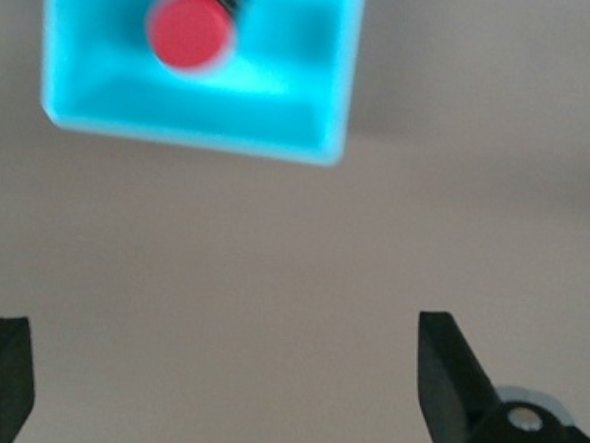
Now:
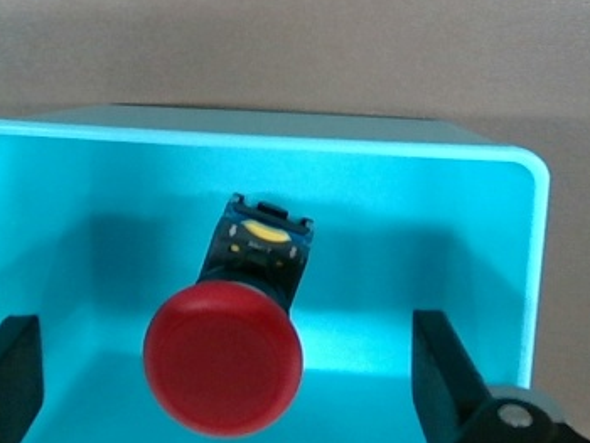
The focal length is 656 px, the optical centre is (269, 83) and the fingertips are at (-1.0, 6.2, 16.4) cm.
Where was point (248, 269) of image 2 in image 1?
out of view
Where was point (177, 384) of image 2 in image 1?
[164, 41]
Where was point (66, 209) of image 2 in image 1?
out of view
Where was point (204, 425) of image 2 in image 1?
[176, 63]
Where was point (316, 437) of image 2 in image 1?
[244, 114]
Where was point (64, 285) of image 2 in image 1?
[99, 23]
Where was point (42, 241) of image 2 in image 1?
out of view
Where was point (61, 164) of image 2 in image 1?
out of view
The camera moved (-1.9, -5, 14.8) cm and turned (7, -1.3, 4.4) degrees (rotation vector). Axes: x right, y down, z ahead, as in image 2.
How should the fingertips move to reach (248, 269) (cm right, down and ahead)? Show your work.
In image 1: out of view, so can't triangulate
Estimated depth: about 16.9 cm
Right of the camera = (x - centre x) * depth / focal length = (248 - 269) * 16.9 / 656 = -0.5 cm
Down from the camera = (y - centre y) * depth / focal length = (269 - 83) * 16.9 / 656 = 4.8 cm
From the fingertips = (right, down, depth) - fingertips = (-0.5, 4.8, 16.9) - (-1.0, 6.2, 16.4) = (0.5, -1.4, 0.5) cm
If I closed now, would that point be between the fingertips? maybe
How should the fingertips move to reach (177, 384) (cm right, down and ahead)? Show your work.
In image 1: (164, 41)
Lens distortion: small
Without the rotation = (164, 41) rotated by (-7, 1.3, -4.4) degrees = (179, 129)
Shift in y = 129 - 384 = -255 px
Pixels from centre = 129 - 83 = 46 px
Depth = (focal length * move down - pixels from centre * move ahead) / shift = (656 * (-5) - 46 * 14.8) / (-255) = (-3280 - 680.8) / (-255) = -3960.8 / (-255) = 15.5 cm
Right of the camera = (x - centre x) * depth / focal length = (177 - 269) * 15.5 / 656 = -2.2 cm
Down from the camera = (y - centre y) * depth / focal length = (384 - 83) * 15.5 / 656 = 7.1 cm
From the fingertips = (right, down, depth) - fingertips = (-2.2, 7.1, 15.5) - (-1.0, 6.2, 16.4) = (-1.2, 0.9, -0.9) cm
If I closed now, would that point be between the fingertips? yes
